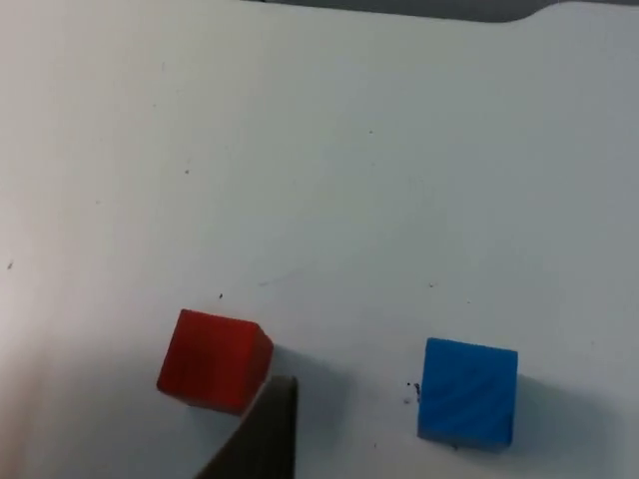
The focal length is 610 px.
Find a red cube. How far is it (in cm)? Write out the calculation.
Pixel: (218, 356)
Opposite edges: (203, 406), (229, 318)
Apparent size = sqrt((229 - 203)**2 + (406 - 318)**2) = 92 px
Actual size ~ 5.3 cm
Distance from the camera = focal length * actual size / apparent size = 610 * 5.3 / 92 = 35.1 cm
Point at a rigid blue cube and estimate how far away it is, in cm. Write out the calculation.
Pixel: (469, 381)
Opposite edges: (462, 445), (474, 345)
Apparent size = sqrt((474 - 462)**2 + (445 - 345)**2) = 101 px
Actual size ~ 5.6 cm
Distance from the camera = focal length * actual size / apparent size = 610 * 5.6 / 101 = 33.8 cm
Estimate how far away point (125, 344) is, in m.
0.42
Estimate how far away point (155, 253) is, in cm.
45.2
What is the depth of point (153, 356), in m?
0.42
